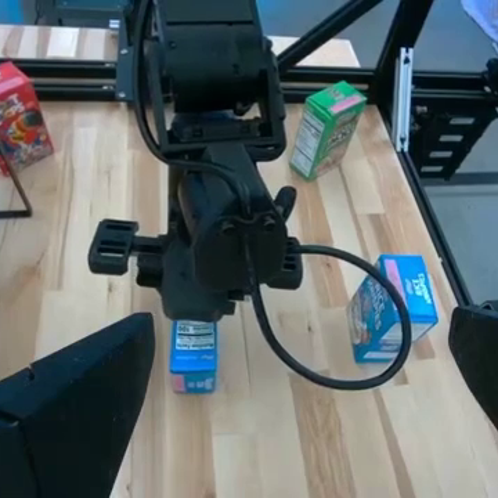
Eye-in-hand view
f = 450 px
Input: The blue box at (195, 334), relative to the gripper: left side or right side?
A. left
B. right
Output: A
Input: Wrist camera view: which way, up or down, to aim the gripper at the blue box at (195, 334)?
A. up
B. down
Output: B
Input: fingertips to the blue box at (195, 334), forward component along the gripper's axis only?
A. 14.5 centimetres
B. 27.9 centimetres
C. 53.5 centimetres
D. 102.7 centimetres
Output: B
